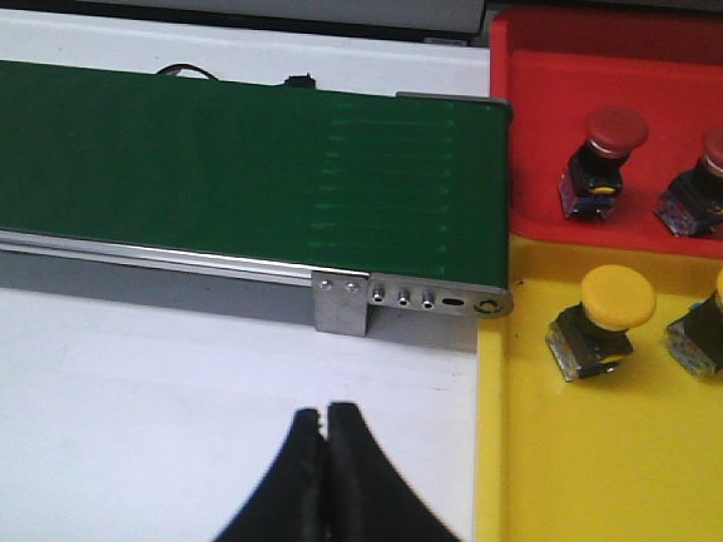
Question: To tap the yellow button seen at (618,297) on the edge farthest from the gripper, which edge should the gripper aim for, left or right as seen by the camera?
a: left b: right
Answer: b: right

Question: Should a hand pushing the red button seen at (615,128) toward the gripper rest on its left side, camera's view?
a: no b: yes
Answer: a: no

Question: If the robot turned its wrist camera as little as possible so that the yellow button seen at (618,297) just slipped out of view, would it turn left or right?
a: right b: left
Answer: b: left

